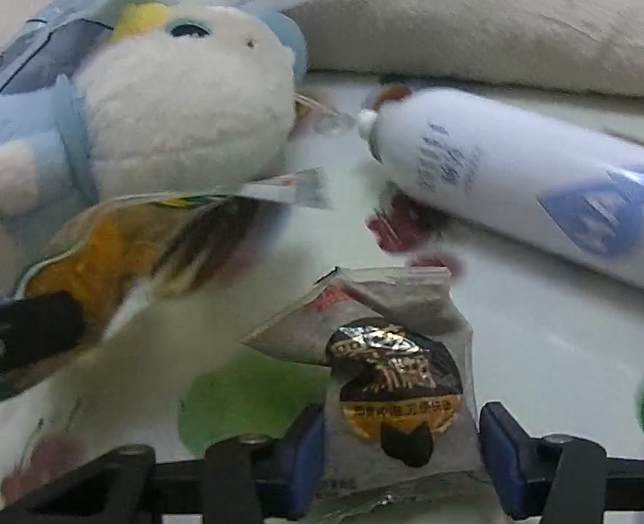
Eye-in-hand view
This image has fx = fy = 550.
Operator: distance camera the dark round label at pixel (393, 374)
(in inches)
Robot: 5.3 inches
Operator: distance camera the surface at (236, 377)
(in inches)
Robot: 8.5 inches
Operator: distance camera the surface at (347, 188)
(in inches)
Robot: 11.7 inches
